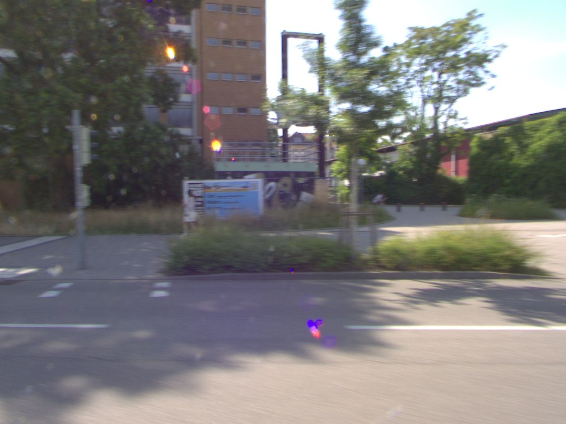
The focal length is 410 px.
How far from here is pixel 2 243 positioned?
12.8 metres

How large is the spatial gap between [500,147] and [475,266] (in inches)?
1057

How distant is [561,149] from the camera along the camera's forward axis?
2661cm

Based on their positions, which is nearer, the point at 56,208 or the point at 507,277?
the point at 507,277

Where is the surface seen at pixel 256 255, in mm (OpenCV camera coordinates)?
(-528, 846, 8100)

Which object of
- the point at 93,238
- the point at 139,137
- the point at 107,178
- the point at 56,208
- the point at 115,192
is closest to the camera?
the point at 93,238

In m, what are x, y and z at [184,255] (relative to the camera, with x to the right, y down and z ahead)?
(-2.03, 0.86, 8.23)

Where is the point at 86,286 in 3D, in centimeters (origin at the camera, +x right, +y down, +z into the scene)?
(-369, 134, 741)

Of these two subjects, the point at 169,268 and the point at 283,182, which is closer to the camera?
the point at 169,268

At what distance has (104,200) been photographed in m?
27.7

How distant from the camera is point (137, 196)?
2384 cm

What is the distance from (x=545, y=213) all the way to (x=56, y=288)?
67.5 feet

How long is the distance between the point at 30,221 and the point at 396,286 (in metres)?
15.6

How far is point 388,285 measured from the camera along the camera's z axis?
24.8ft

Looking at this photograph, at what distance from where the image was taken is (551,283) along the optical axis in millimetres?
7780

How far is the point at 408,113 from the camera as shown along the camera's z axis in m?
8.74

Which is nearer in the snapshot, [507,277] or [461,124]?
[507,277]

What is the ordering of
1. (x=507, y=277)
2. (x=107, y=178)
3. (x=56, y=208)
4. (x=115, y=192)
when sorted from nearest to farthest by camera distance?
1. (x=507, y=277)
2. (x=56, y=208)
3. (x=107, y=178)
4. (x=115, y=192)

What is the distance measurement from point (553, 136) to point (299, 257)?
25.9m

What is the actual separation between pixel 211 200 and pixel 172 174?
9170 mm

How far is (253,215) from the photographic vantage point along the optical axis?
16.2 m

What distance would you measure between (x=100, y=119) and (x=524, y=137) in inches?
1108

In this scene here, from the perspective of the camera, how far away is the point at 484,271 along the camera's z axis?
8309 millimetres
